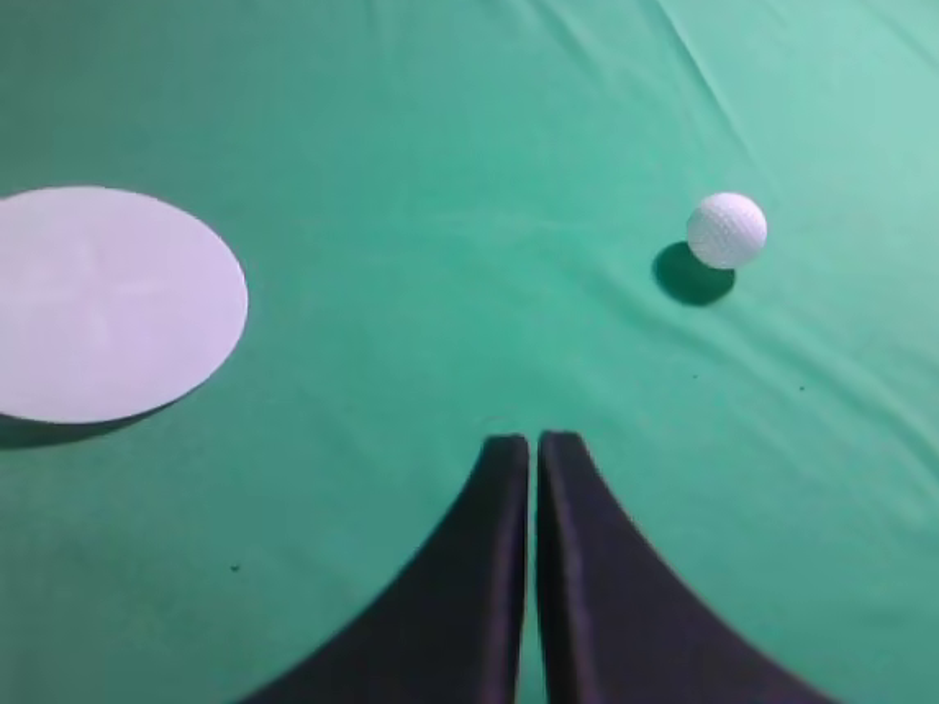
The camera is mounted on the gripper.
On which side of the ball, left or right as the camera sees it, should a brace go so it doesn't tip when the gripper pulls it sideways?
left
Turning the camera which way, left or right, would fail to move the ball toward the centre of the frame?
left
